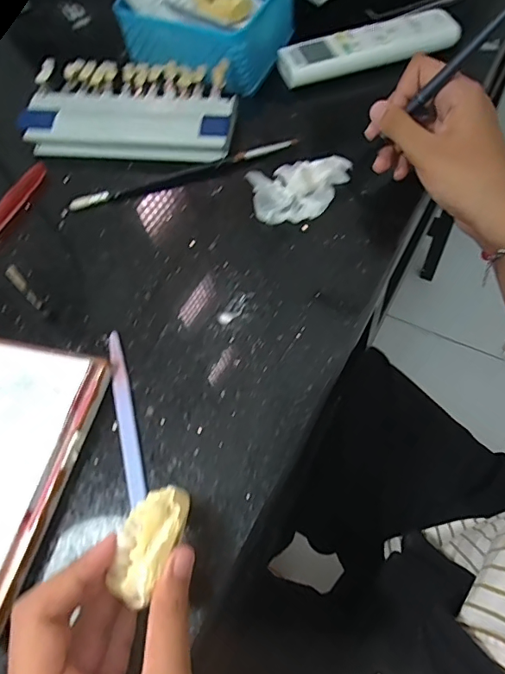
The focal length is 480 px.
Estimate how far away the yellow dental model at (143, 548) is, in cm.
22.0
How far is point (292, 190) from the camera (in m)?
0.357
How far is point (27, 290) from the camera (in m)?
0.301
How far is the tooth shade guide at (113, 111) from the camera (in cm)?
40.7
